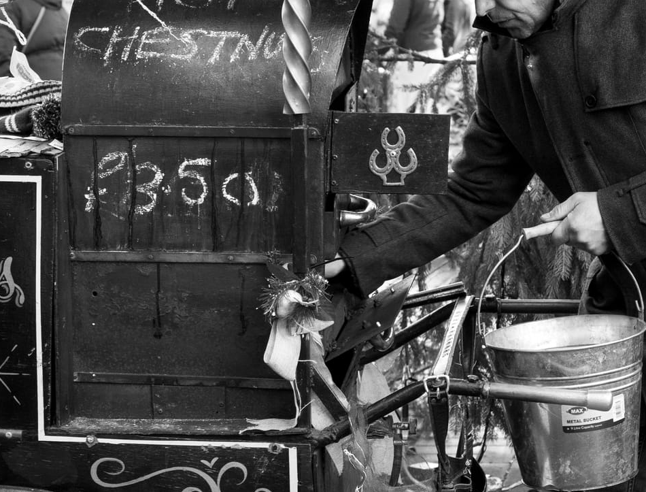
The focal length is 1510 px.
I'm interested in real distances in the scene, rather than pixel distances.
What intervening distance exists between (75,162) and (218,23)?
366 millimetres

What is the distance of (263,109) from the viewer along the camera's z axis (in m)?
2.69

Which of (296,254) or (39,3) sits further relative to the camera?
(39,3)

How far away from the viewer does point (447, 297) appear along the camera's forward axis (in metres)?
3.23

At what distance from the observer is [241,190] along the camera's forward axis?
2705 millimetres

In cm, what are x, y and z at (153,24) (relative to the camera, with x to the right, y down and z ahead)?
(-31, -41, 279)

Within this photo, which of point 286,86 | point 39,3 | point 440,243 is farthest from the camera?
point 39,3

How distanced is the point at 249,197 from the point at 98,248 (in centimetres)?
30

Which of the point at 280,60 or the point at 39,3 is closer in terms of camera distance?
the point at 280,60

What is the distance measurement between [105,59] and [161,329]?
0.50 m

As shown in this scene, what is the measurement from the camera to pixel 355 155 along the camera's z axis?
8.93ft

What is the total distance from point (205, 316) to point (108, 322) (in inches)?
7.2

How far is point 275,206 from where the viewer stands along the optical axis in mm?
2698

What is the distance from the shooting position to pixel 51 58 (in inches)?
240

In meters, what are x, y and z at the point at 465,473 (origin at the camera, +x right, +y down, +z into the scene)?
(0.27, 0.43, 2.85)

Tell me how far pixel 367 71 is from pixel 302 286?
225cm

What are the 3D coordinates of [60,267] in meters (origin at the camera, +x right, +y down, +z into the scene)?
(-0.48, 0.04, 2.74)

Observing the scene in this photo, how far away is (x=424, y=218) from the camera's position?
10.5 feet

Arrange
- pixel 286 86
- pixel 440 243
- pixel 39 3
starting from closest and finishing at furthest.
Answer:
pixel 286 86, pixel 440 243, pixel 39 3

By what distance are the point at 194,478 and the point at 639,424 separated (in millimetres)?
876

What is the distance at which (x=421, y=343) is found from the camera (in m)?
4.84

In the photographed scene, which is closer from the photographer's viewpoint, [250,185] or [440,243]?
[250,185]

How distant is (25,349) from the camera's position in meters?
2.74
